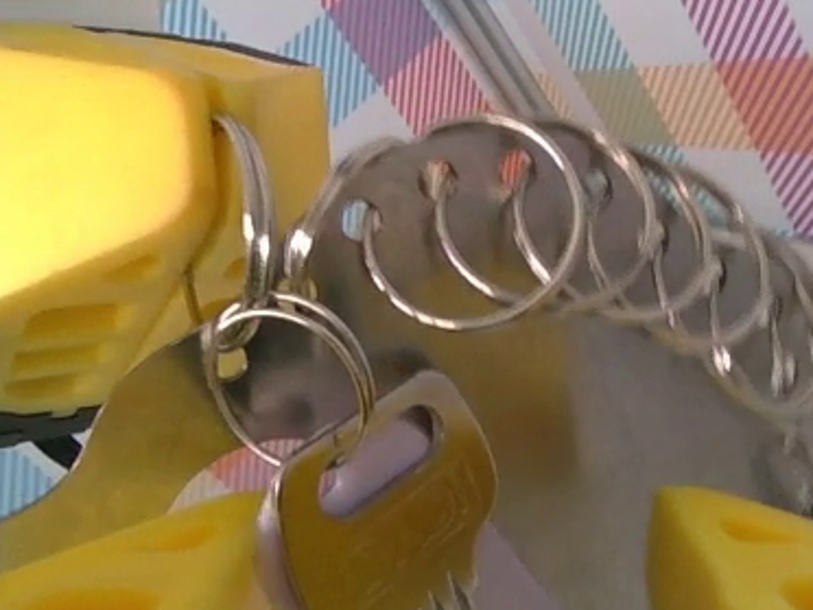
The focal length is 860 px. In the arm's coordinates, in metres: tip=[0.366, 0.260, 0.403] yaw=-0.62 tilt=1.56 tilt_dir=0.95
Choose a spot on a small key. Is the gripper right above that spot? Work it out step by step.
Small key: at (385, 565)
Where the gripper would land: (464, 532)
Offset right in the image ~ -0.007 m
Offset up in the image ~ -0.005 m
Image right, in the arm's axes = (cos(yaw), sin(yaw)) = (cos(-0.62), sin(-0.62)) = (0.814, -0.581)
Image up, in the arm's axes = (-sin(yaw), cos(yaw)) = (0.581, 0.814)
Move = offset right * image right + offset up * image up = -0.007 * (0.814, -0.581) + (-0.005) * (0.581, 0.814) = (-0.009, 0.000) m
Target = tip + move = (0.366, 0.260) + (-0.009, 0.000) = (0.357, 0.260) m
Length of the move = sqrt((-0.009)**2 + 0.000**2) = 0.009 m
Lined up (within 0.02 m)? 0.009 < 0.02, so yes
